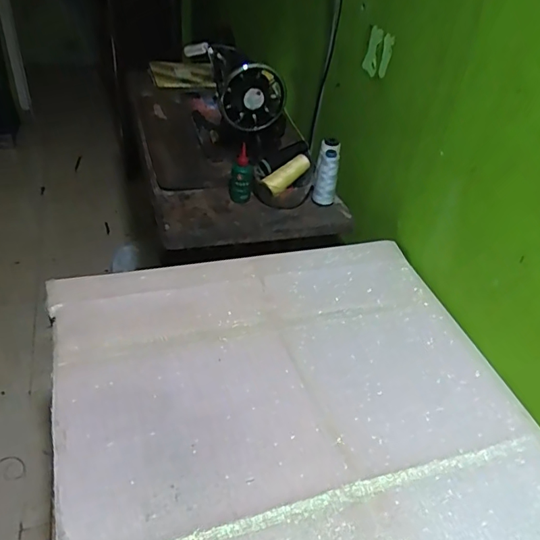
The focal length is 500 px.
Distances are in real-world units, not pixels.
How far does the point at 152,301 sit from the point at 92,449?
0.840 feet

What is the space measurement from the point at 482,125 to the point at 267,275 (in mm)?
406

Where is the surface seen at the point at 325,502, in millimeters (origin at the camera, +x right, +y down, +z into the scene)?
(62, 261, 563)

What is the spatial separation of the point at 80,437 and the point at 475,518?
468mm

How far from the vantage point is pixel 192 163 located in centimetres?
112.3

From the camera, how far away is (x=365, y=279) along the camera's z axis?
87.7 centimetres

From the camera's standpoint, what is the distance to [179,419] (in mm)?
635

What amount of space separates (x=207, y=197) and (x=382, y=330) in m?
0.471

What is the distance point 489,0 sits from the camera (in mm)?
699

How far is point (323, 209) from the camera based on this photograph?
3.488 feet

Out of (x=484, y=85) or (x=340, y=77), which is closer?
(x=484, y=85)

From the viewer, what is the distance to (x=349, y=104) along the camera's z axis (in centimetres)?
115.4

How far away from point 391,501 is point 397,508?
0.010m

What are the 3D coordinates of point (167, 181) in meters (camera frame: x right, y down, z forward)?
(-0.227, -0.195, 1.112)

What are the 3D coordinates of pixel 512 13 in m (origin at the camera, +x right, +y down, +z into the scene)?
(0.314, -0.331, 0.649)

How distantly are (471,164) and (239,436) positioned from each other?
1.760 ft

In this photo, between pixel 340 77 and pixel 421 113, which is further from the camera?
pixel 340 77

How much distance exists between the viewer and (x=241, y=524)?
538mm

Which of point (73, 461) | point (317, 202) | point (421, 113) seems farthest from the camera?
point (317, 202)

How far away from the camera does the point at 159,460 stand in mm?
587

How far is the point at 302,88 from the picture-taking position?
4.662ft

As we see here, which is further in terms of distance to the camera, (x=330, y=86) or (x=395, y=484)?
(x=330, y=86)

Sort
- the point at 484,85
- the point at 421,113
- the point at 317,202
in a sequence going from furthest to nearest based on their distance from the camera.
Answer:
the point at 317,202 > the point at 421,113 > the point at 484,85
